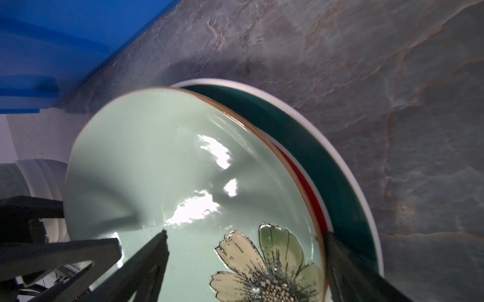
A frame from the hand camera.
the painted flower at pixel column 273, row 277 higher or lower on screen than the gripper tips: lower
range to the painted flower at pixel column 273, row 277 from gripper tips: 3.4cm
